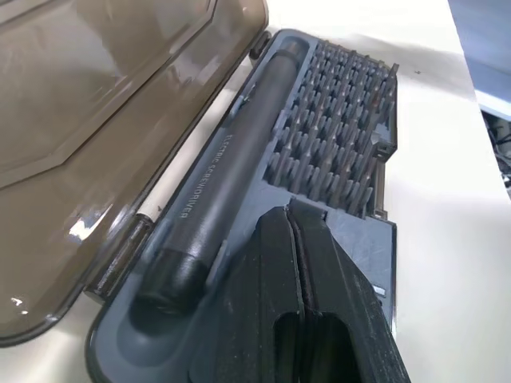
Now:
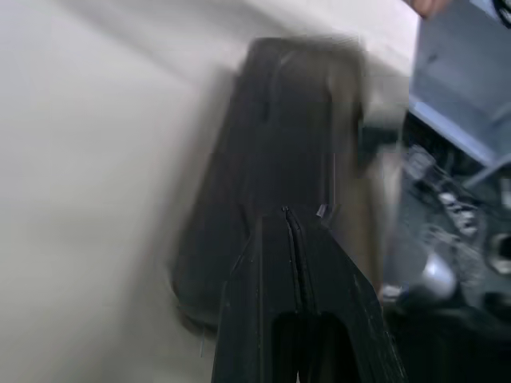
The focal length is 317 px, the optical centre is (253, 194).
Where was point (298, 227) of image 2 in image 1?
on the gripper
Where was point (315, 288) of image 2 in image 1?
on the gripper
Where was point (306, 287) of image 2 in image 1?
on the gripper
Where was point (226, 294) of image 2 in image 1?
on the gripper
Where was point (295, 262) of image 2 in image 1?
on the gripper
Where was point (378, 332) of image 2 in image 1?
on the gripper
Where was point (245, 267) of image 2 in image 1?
on the gripper
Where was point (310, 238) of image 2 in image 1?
on the gripper
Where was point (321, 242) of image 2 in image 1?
on the gripper
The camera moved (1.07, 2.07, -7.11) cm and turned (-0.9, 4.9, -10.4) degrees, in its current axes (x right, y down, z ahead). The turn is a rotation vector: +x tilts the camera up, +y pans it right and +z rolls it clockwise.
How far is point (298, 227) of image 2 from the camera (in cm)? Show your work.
Same point in image 1: it moves with the camera, so can't triangulate
Depth ≈ 7.5 cm
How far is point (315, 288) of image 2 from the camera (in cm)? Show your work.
Same point in image 1: it moves with the camera, so can't triangulate
Depth ≈ 6.1 cm
